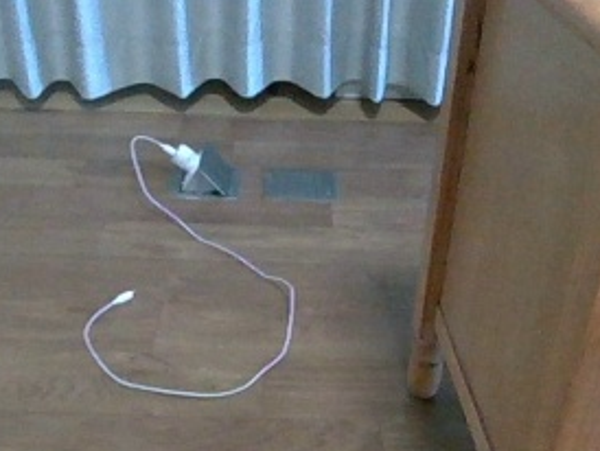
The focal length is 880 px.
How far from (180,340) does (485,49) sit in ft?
1.793

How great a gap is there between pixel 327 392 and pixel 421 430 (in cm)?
12.1

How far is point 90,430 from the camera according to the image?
932 millimetres

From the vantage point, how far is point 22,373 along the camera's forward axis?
1.020 m

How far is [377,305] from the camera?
1182mm

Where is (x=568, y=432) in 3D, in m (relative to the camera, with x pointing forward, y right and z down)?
(0.520, 0.163, 0.125)

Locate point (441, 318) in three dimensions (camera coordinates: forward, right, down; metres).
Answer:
(0.910, 0.147, 0.098)

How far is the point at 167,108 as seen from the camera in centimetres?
187.5

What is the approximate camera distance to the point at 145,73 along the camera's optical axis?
6.073 ft

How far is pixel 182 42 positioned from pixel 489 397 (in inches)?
49.61

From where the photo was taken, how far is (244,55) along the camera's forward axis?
182.7 cm

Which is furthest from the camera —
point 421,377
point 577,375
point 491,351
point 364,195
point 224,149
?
point 224,149

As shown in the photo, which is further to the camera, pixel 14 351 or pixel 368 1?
pixel 368 1

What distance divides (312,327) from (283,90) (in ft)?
3.039

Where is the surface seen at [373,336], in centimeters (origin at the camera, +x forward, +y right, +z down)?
(111.4, 9.4, 14.2)

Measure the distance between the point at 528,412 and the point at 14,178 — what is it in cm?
116.6

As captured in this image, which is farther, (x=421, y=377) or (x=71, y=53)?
(x=71, y=53)

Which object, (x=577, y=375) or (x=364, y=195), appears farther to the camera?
(x=364, y=195)

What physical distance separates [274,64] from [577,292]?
1.420m

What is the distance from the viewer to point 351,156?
5.469 feet

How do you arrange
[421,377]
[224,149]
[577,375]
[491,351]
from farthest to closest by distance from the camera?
[224,149]
[421,377]
[491,351]
[577,375]

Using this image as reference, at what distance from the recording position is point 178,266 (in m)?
1.270

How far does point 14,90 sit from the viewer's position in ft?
6.319
